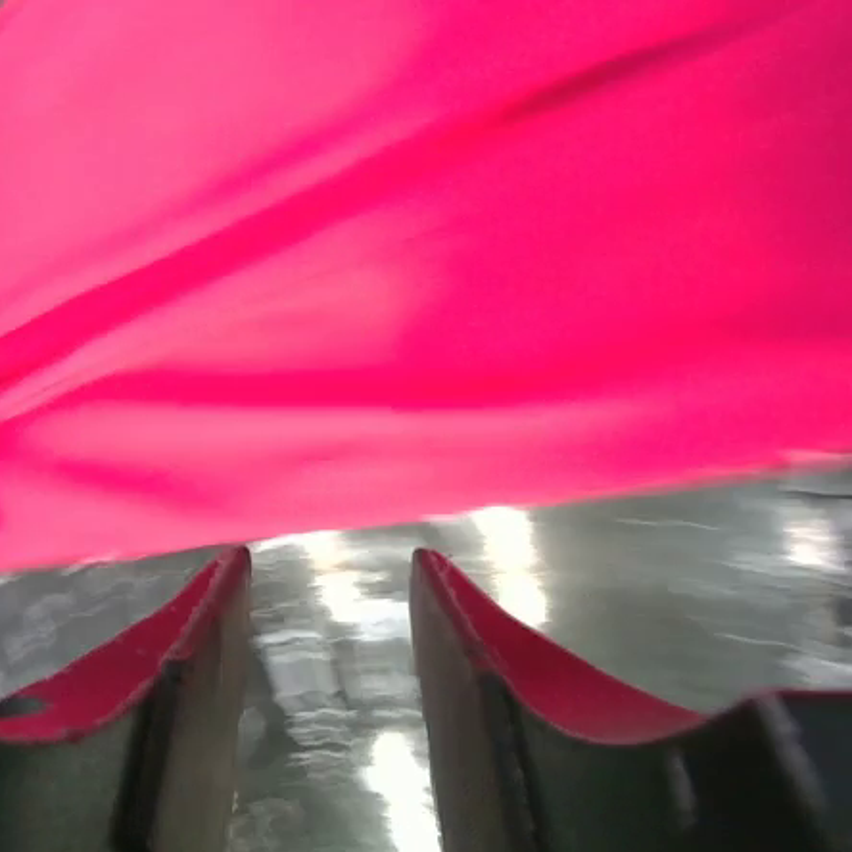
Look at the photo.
Q: How far do I need to slide sideways to line up with the pink cloth at column 183, row 273?
A: Left: 51 millimetres
Q: How far is the pink cloth at column 183, row 273 beyond where the jaws currently end, along the gripper axis?
A: 137 millimetres
